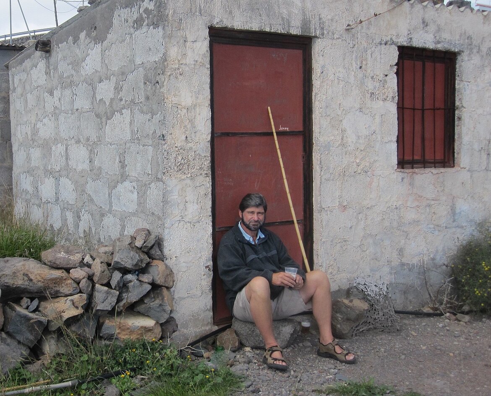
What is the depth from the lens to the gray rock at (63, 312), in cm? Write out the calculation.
Opposite edges: (45, 316), (87, 294)
True size across the line of sight ≈ 32.0 cm
Size in the image = √((87 − 45)² + (316 − 294)²) = 47 px
Focal length ≈ 560 px
Distance from the camera = focal length × true size / size in the image = 560 × 32.0 / 47 = 381.3 cm
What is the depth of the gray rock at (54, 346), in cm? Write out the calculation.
Opposite edges: (35, 348), (69, 348)
True size across the line of sight ≈ 23.0 cm
Size in the image = 69 − 35 = 34 px
Distance from the camera = focal length × true size / size in the image = 560 × 23.0 / 34 = 378.8 cm
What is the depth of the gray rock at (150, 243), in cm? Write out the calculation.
Opposite edges: (157, 234), (143, 251)
True size across the line of sight ≈ 16.6 cm
Size in the image = √((157 − 143)² + (251 − 234)²) = 22 px
Distance from the camera = focal length × true size / size in the image = 560 × 16.6 / 22 = 422.5 cm
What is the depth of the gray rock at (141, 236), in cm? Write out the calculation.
Opposite edges: (147, 228), (135, 246)
True size across the line of sight ≈ 16.0 cm
Size in the image = √((147 − 135)² + (246 − 228)²) = 22 px
Distance from the camera = focal length × true size / size in the image = 560 × 16.0 / 22 = 407.3 cm
